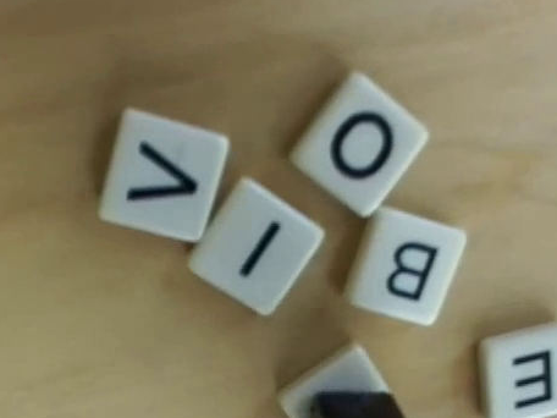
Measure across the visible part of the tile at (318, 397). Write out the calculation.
Actual size ≈ 1.9 cm
Endpoints: (287, 416), (374, 364)
Size in the image = √((374 − 287)² + (416 − 364)²) = 101 px
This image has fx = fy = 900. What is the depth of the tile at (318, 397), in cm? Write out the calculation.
Depth = focal length × actual size ÷ size in the image = 900 × 1.9 ÷ 101 = 16.9 cm
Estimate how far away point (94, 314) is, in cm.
15.9
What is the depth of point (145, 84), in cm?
14.8
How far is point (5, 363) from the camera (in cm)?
15.9
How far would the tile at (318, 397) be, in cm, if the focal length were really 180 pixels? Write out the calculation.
Depth = focal length × actual size ÷ size in the image = 180 × 1.9 ÷ 101 = 3.4 cm
